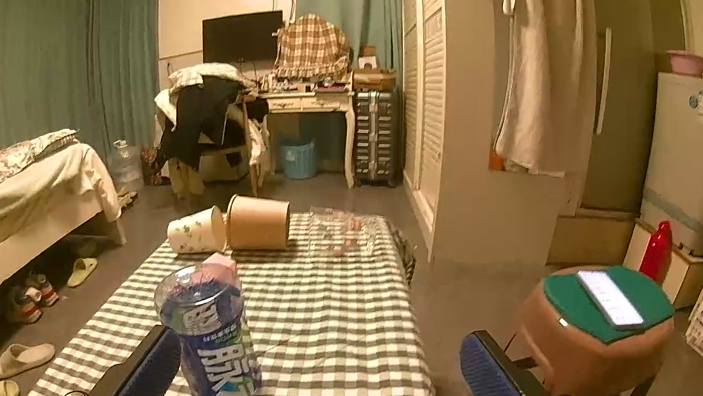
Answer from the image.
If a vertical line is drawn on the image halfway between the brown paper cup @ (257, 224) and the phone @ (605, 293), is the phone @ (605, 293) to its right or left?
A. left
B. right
B.
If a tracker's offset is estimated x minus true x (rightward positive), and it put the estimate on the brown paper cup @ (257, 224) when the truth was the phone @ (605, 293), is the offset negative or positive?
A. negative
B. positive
A.
